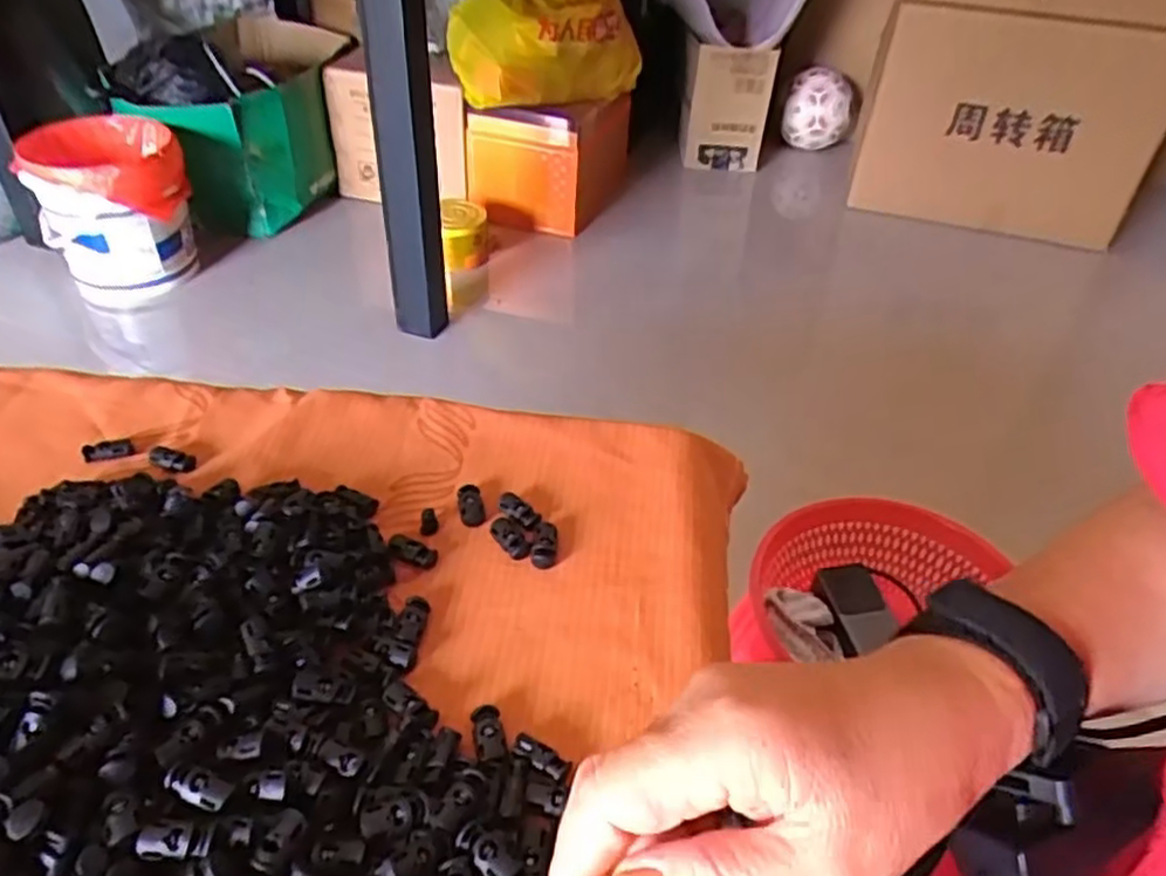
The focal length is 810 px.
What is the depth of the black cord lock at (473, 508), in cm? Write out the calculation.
Opposite edges: (467, 484), (475, 527)
Physical size ≈ 2.6 cm
Apparent size = √((475 − 467)² + (527 − 484)²) = 44 px
Distance = focal length × physical size / apparent size = 810 × 2.6 / 44 = 47.9 cm
